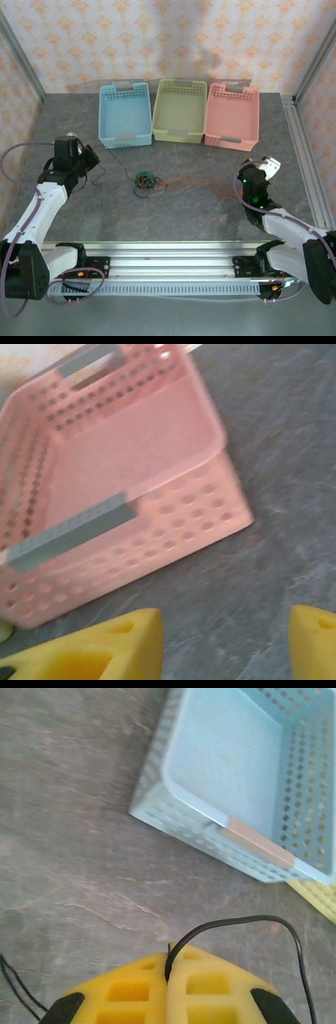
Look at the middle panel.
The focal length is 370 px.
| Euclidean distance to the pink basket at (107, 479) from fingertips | 305 mm. |
